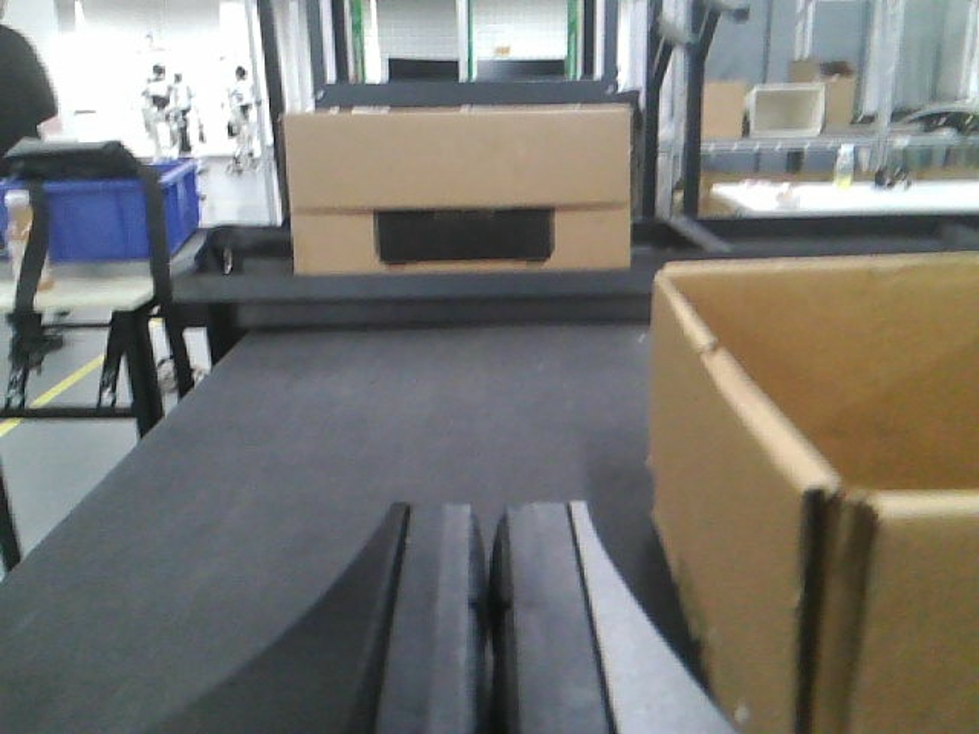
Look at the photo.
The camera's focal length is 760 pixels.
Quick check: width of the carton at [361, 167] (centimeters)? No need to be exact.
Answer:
22
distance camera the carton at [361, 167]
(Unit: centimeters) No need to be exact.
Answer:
101
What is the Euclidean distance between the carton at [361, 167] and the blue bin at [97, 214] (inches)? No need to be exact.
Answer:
28
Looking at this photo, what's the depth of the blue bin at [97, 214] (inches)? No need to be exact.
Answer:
57
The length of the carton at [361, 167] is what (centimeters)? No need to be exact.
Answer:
46
